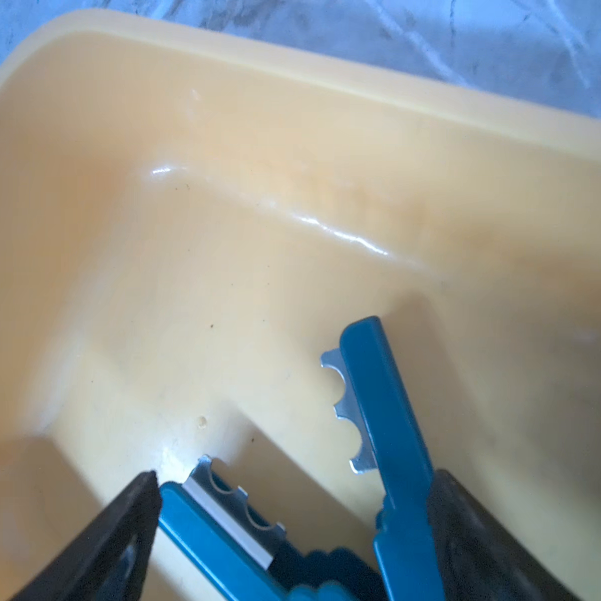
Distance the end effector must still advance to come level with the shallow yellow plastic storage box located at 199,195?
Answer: 11.0 centimetres.
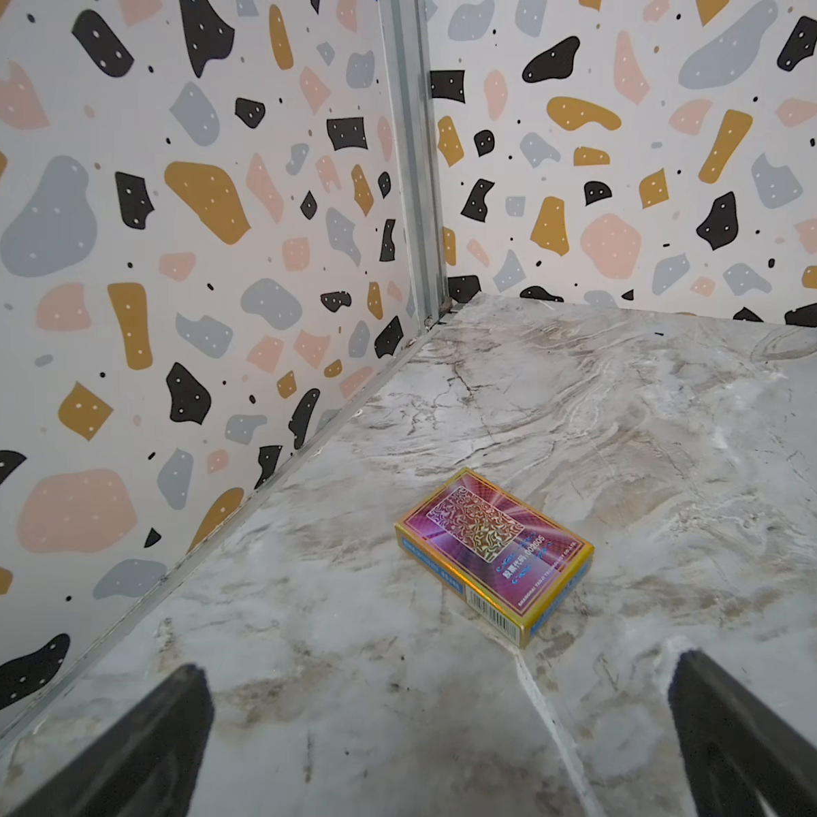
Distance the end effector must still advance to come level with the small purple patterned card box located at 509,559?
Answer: 11.2 centimetres.
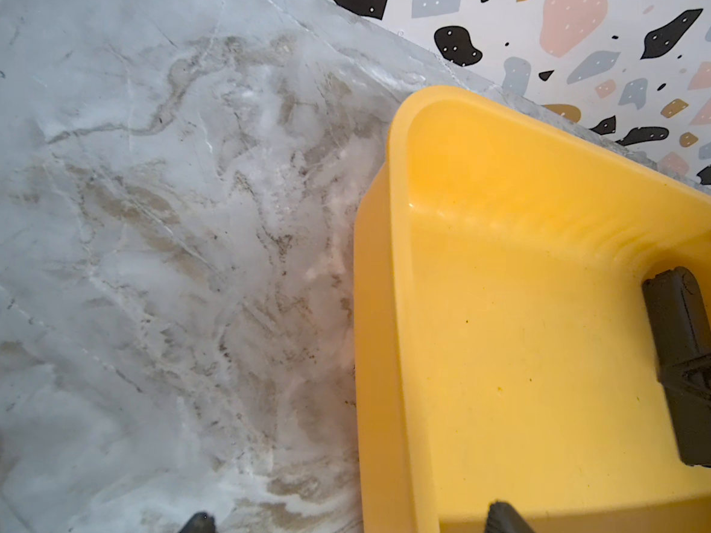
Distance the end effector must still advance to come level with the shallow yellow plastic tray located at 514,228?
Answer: 18.7 centimetres.
